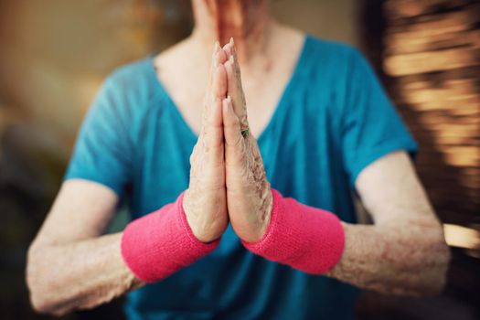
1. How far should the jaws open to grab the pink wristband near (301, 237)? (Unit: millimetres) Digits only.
70
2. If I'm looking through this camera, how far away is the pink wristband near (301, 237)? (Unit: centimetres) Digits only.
47.8
